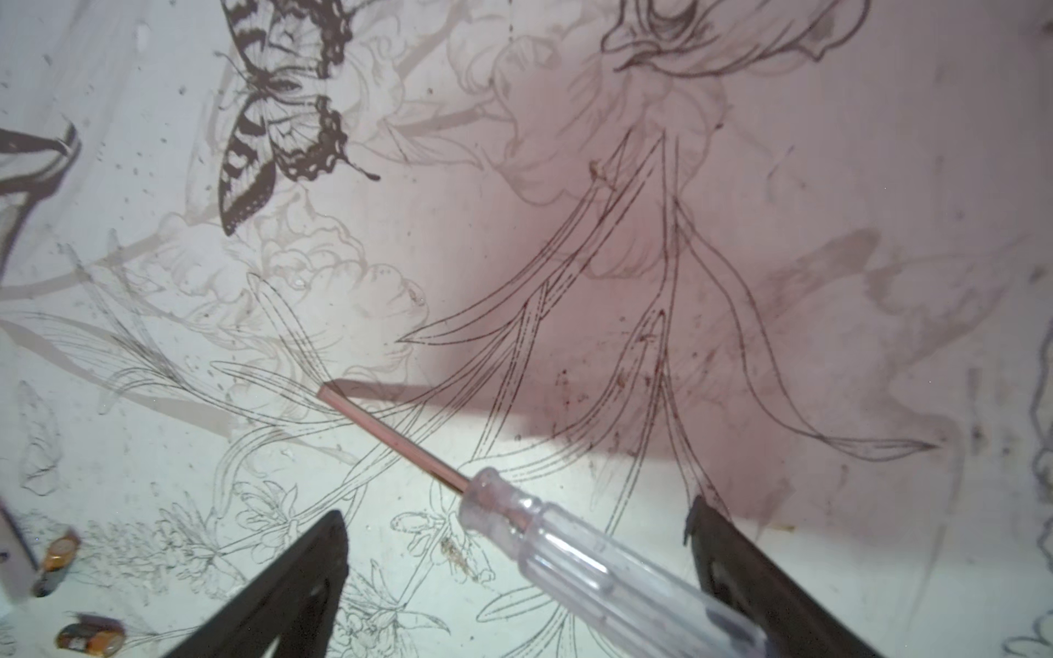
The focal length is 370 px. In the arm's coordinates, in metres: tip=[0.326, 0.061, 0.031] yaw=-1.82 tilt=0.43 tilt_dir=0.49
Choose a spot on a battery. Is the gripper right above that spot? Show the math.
Battery: at (82, 634)
Where the gripper would land: (534, 481)
Error right in the image ≈ -0.253 m
Error up in the image ≈ -0.125 m
Image right, in the arm's axes = (cos(yaw), sin(yaw)) = (cos(-1.82), sin(-1.82)) = (-0.247, -0.969)
Image up, in the arm's axes = (-sin(yaw), cos(yaw)) = (0.969, -0.247)
Move = error right × image right + error up × image up = -0.253 × (-0.247, -0.969) + (-0.125) × (0.969, -0.247) = (-0.059, 0.276) m
Target = tip + move = (0.326, 0.061) + (-0.059, 0.276) = (0.267, 0.337) m
Distance to move = √((-0.059)² + 0.276²) = 0.282 m
Lined up (within 0.02 m)? 0.282 ≥ 0.02, so no
